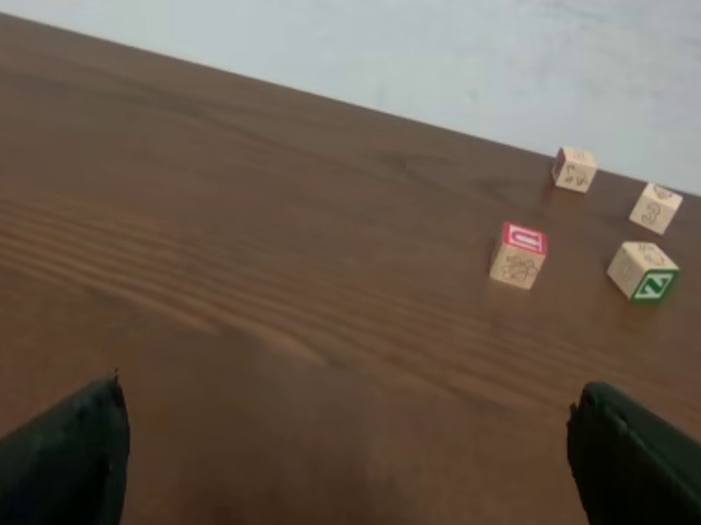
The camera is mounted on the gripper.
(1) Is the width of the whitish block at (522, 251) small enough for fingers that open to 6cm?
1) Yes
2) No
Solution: 1
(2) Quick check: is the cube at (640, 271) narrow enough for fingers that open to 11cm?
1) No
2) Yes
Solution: 2
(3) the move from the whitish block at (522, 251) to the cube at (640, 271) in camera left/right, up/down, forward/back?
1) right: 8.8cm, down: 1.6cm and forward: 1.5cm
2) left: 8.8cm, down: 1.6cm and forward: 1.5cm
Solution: 1
